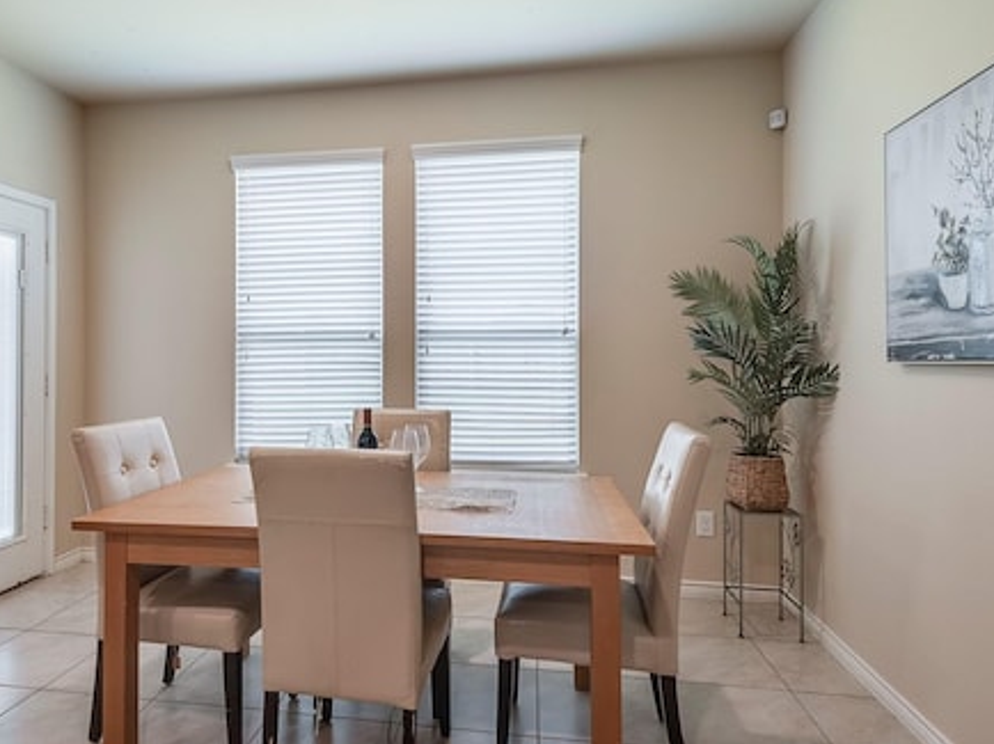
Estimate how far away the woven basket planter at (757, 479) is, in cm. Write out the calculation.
Edge pixels: (726, 485), (788, 485)
Real size ≈ 26.6 cm
Apparent size = 788 - 726 = 62 px
Focal length ≈ 680 px
Depth = focal length × real size / apparent size = 680 × 26.6 / 62 = 291.7 cm
